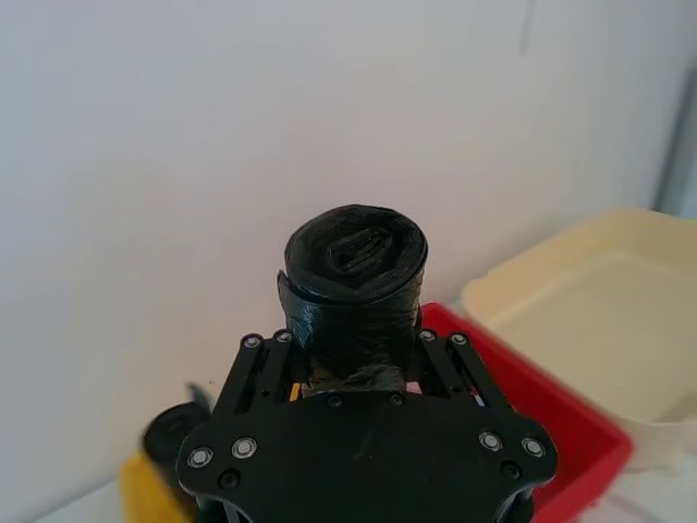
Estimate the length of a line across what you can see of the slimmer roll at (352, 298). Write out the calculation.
True size ~ 4.6 cm
Edge pixels: (280, 298), (417, 298)
Size in the image = 417 - 280 = 137 px
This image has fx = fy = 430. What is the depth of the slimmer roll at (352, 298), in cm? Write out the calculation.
Distance = focal length * true size / size in the image = 430 * 4.6 / 137 = 14.4 cm
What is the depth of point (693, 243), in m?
0.595
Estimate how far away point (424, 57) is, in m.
0.419
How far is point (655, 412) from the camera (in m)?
0.433
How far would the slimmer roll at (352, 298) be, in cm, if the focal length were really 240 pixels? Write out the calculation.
Distance = focal length * true size / size in the image = 240 * 4.6 / 137 = 8.1 cm
